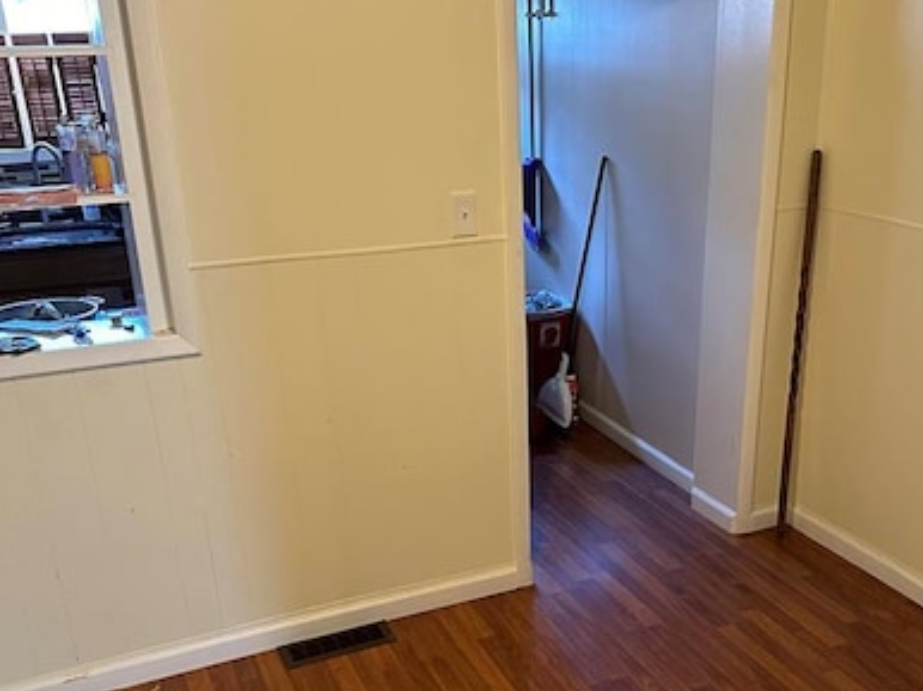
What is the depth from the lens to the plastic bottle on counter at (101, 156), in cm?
246.1
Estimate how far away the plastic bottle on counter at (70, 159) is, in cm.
246.9
